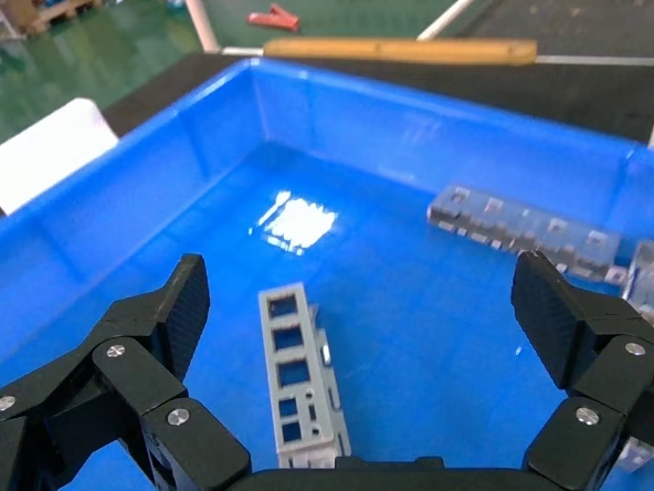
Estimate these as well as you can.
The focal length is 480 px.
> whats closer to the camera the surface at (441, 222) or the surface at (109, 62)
surface at (441, 222)
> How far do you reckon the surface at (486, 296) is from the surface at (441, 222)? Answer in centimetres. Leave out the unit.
6.2
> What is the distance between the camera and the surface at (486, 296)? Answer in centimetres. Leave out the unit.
28.1
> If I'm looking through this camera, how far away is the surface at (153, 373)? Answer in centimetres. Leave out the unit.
9.8
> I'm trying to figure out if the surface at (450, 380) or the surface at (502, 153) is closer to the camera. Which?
surface at (450, 380)
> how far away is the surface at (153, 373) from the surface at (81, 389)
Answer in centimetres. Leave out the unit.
1.9
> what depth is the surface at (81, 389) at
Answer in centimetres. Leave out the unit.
10.4
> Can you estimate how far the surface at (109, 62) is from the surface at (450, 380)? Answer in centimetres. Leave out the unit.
411.0
